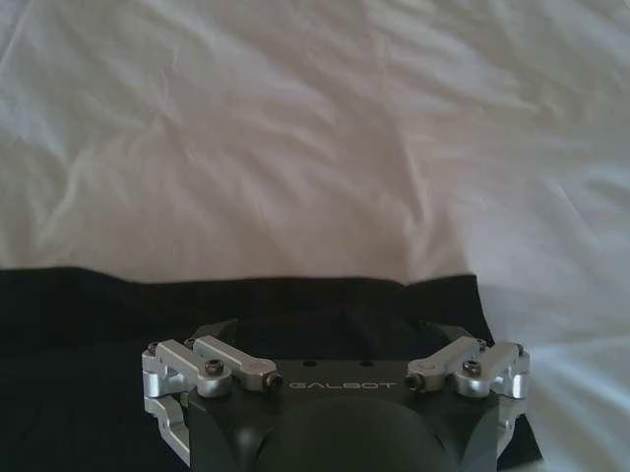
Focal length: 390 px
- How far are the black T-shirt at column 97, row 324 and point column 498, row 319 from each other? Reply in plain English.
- Taking depth into account, the black T-shirt at column 97, row 324 and point column 498, row 319 are 25.8 centimeters apart.
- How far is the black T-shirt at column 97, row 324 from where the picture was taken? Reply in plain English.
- The z-distance from the camera to the black T-shirt at column 97, row 324 is 24.8 centimeters.
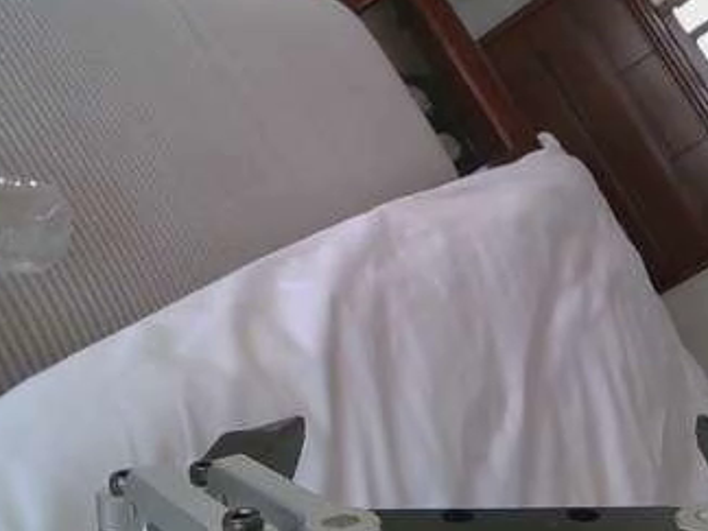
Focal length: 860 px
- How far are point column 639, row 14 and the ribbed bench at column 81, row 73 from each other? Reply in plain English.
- Taking depth into account, point column 639, row 14 and the ribbed bench at column 81, row 73 are 252.0 centimeters apart.
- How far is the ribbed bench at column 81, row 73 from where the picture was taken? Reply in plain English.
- The z-distance from the camera to the ribbed bench at column 81, row 73 is 82.3 centimeters.
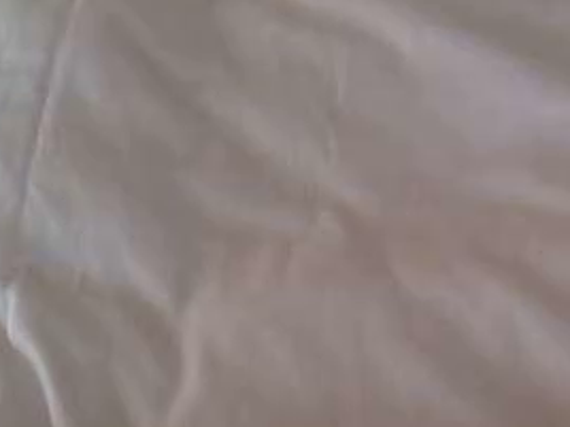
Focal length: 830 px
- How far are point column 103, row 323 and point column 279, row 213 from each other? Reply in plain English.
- Taking depth into account, point column 103, row 323 and point column 279, row 213 are 10.1 centimeters apart.
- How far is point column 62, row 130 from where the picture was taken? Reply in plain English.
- The z-distance from the camera to point column 62, row 130 is 51.9 centimeters.
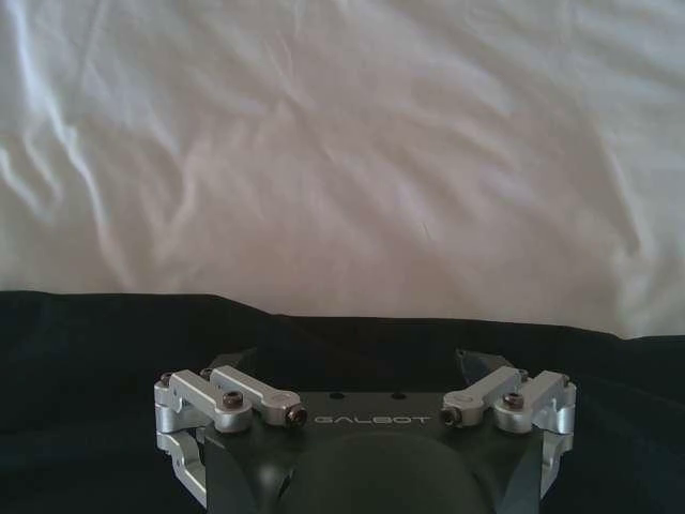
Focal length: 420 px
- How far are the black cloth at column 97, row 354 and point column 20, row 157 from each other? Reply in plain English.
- Taking depth into account, the black cloth at column 97, row 354 and point column 20, row 157 are 20.1 centimeters apart.
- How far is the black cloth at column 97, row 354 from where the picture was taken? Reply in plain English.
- The z-distance from the camera to the black cloth at column 97, row 354 is 23.6 centimeters.
